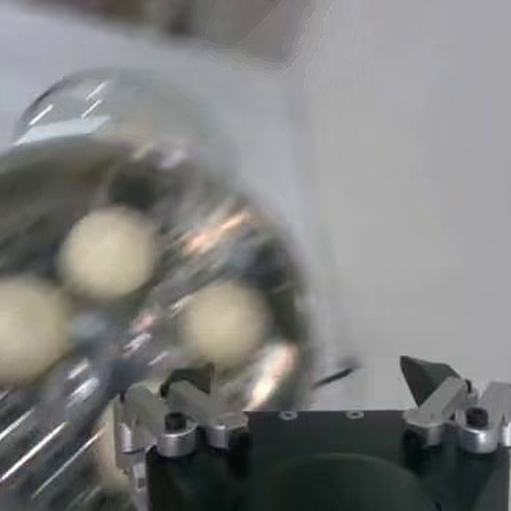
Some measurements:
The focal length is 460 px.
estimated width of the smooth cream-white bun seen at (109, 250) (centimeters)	7
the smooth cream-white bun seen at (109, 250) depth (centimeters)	38
